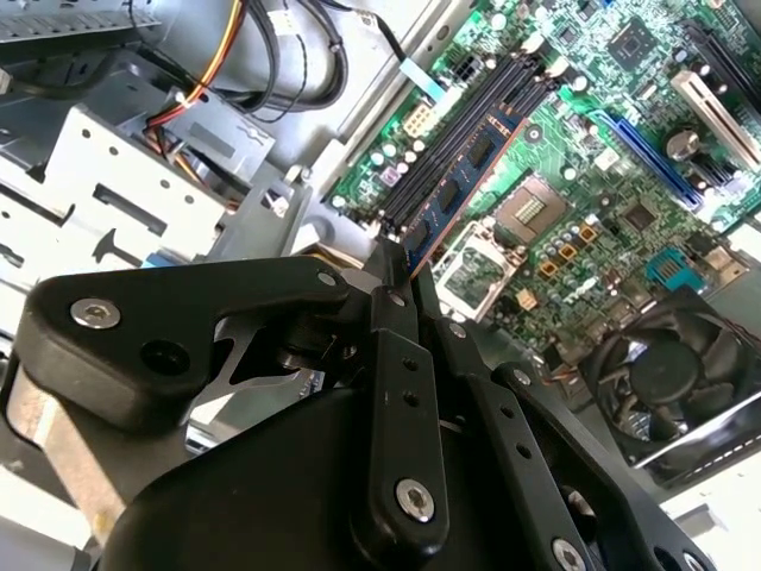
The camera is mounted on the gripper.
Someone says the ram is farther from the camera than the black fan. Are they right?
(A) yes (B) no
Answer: (B) no
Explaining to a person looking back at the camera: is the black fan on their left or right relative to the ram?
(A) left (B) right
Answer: (A) left
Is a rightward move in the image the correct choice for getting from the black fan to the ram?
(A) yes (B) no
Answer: (B) no
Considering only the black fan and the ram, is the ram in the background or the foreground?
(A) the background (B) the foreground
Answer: (B) the foreground
